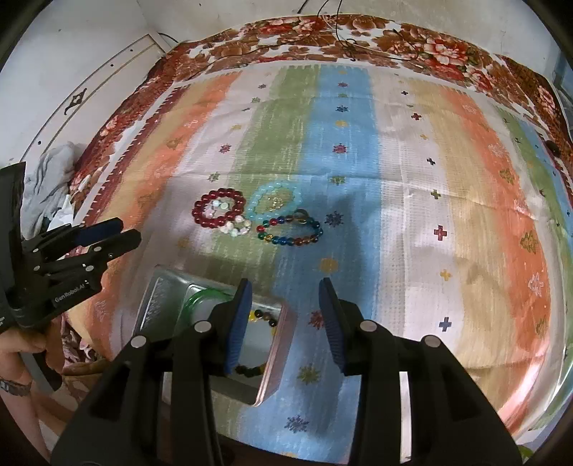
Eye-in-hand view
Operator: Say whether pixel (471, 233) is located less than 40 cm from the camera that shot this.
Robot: yep
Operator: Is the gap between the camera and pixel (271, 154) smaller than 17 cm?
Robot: nope
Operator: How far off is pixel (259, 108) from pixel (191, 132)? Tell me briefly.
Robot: Roughly 15.1 cm in a straight line.
